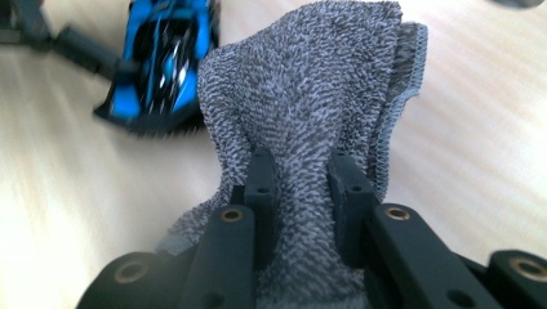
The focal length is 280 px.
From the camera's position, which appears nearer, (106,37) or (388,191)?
(388,191)

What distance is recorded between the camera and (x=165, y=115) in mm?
159

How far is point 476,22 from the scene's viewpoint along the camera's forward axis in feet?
0.70

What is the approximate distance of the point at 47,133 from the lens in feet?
0.65

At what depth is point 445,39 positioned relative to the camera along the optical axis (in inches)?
8.22

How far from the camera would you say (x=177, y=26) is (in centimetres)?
18.9

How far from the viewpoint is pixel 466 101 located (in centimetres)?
18.5

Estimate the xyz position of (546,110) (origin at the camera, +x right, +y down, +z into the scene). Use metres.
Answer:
(0.174, -0.028, 0.178)

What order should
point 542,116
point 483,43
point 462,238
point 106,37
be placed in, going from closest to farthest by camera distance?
point 462,238, point 542,116, point 483,43, point 106,37

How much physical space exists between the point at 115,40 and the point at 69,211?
0.476 ft

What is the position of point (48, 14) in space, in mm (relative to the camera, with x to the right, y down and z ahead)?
(-206, -128, 256)

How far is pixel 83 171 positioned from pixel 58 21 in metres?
0.16

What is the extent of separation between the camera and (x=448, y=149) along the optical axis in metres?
0.17

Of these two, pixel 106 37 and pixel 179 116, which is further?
pixel 106 37

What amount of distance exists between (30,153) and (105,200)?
72mm

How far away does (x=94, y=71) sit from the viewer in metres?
0.16

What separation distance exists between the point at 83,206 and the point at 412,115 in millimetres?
217
